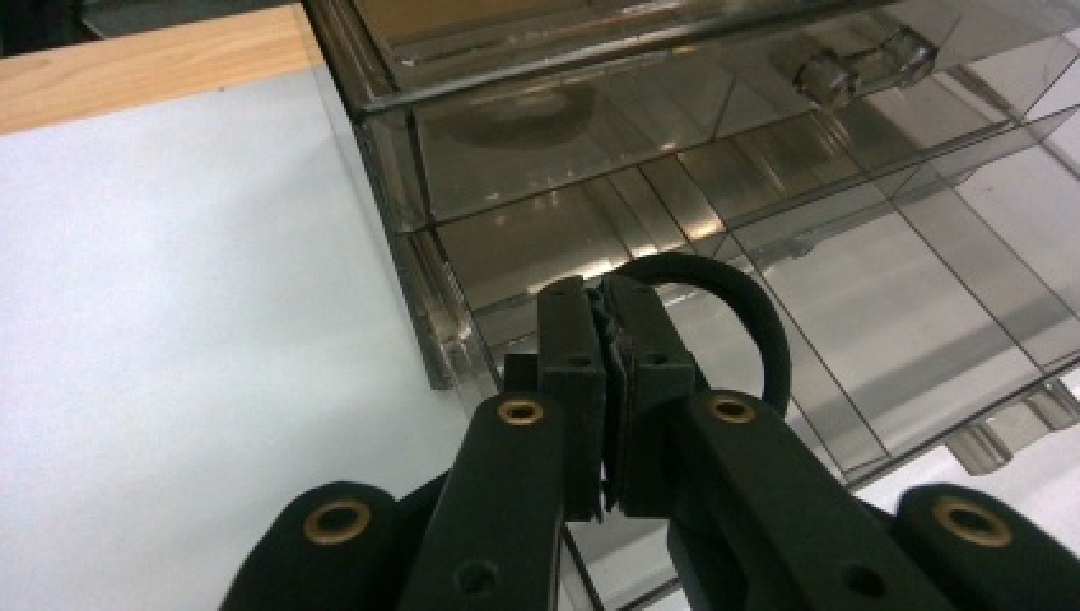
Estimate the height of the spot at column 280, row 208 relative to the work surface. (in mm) about 0 millimetres
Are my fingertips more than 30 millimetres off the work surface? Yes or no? yes
